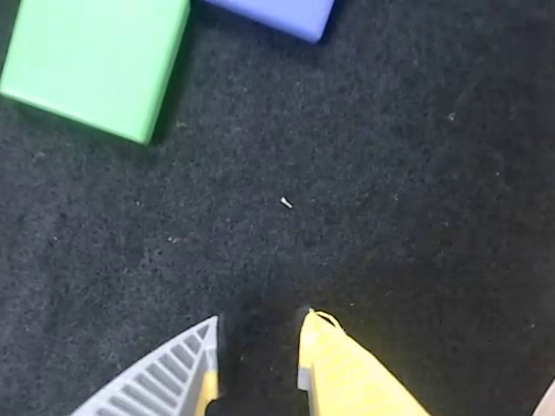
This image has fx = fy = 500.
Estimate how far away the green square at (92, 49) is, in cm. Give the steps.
True size: about 3.7 cm
Edges: (14, 26), (171, 74)
Size in pixels = sqrt((171 - 14)^2 + (74 - 26)^2) = 164 px
Depth = focal length * true size / size in pixels = 500 * 3.7 / 164 = 11.3 cm
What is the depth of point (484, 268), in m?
0.138
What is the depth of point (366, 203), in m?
0.134
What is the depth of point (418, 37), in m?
0.131
